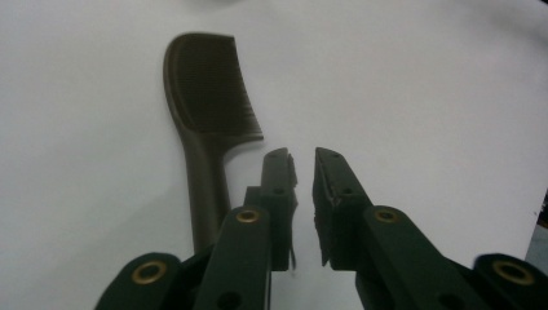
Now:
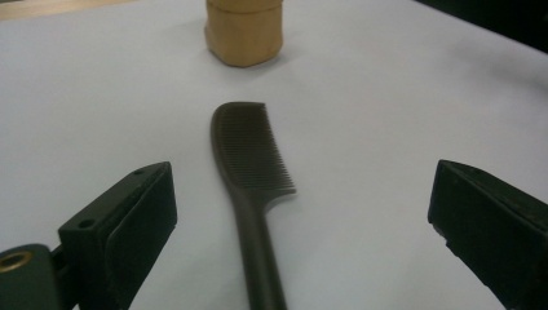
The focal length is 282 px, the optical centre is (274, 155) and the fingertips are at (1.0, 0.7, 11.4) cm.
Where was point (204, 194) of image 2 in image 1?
[151, 138]
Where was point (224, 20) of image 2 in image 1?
out of view
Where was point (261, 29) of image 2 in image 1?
out of view
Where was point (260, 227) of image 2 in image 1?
[215, 178]
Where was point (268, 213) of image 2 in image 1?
[227, 163]
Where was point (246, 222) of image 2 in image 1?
[198, 171]
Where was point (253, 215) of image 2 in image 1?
[208, 163]
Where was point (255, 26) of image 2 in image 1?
out of view
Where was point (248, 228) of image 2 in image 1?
[200, 177]
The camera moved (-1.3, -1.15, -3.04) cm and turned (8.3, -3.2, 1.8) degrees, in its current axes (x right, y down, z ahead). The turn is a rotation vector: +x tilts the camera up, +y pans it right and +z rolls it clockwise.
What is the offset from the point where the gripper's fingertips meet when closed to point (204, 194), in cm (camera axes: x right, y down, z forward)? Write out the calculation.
Match in image 1: (151, 138)
Lens distortion: small
Corrected for the turn = (151, 138) rotated by (-8.3, 3.2, -1.8) degrees = (169, 182)
Shift in x = 169 − 204 = -35 px
Pixels from centre = 169 − 274 = -105 px
Depth = (focal length × move right − pixels from centre × move ahead) / shift = (282 × (-1.3) − (-105) × (-3.04)) / (-35) = (-366.6 − 319.2) / (-35) = -685.8 / (-35) = 19.6 cm
Right of the camera = (x − centre x) × depth / focal length = (204 − 274) × 19.6 / 282 = -4.9 cm
Down from the camera = (y − centre y) × depth / focal length = (194 − 155) × 19.6 / 282 = 2.7 cm
From the fingertips = (right, down, depth) − fingertips = (-4.9, 2.7, 19.6) − (1.0, 0.7, 11.4) = (-5.9, 2.0, 8.2) cm
Would closing now pinch that exact spot? no
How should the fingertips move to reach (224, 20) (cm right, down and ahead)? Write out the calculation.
Match in image 1: out of view, so can't triangulate
Depth by eye ≈ 26.0 cm
Right of the camera ≈ -4.7 cm
Down from the camera ≈ -12.6 cm
From the fingertips = (right, down, depth) − fingertips = (-4.7, -12.6, 26.0) − (1.0, 0.7, 11.4) = (-5.7, -13.3, 14.6) cm
Would closing now pinch that exact spot? no
